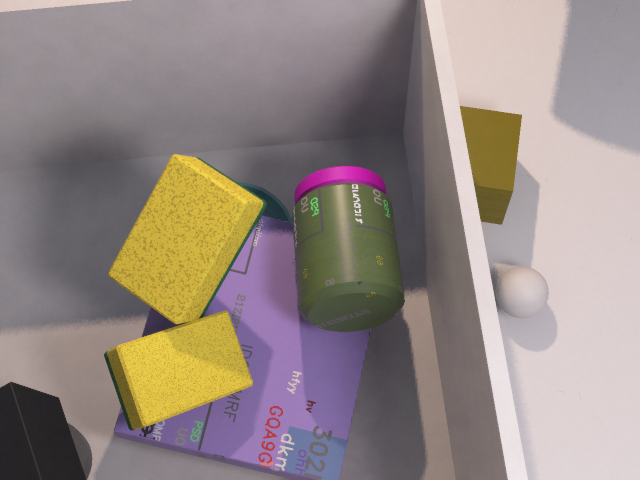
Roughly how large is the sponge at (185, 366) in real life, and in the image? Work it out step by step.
Real size ≈ 9.3 cm
Edges: (116, 391), (240, 348)
Size in the image = √((240 − 116)² + (391 − 348)²) = 131 px
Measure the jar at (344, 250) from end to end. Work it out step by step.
Real size ≈ 12.4 cm
Edges: (334, 167), (355, 330)
Size in the image = √((355 − 334)² + (330 − 167)²) = 164 px
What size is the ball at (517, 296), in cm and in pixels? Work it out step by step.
Real size ≈ 4.2 cm
Edges: (504, 310), (540, 274)
Size in the image = √((540 − 504)² + (310 − 274)²) = 51 px
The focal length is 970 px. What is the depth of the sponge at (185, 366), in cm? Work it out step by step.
Distance = focal length × real size / size in the image = 970 × 9.3 / 131 = 68.9 cm
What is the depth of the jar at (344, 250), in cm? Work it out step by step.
Distance = focal length × real size / size in the image = 970 × 12.4 / 164 = 73.3 cm
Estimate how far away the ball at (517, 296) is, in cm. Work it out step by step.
Distance = focal length × real size / size in the image = 970 × 4.2 / 51 = 79.9 cm
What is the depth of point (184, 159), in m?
0.677
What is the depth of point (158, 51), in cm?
74.1
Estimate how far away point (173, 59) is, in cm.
75.2
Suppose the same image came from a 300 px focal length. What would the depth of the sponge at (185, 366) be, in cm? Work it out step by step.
Distance = focal length × real size / size in the image = 300 × 9.3 / 131 = 21.3 cm
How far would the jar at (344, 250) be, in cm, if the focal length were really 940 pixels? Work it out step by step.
Distance = focal length × real size / size in the image = 940 × 12.4 / 164 = 71.1 cm
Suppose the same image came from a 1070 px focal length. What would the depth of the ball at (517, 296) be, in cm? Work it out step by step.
Distance = focal length × real size / size in the image = 1070 × 4.2 / 51 = 88.1 cm
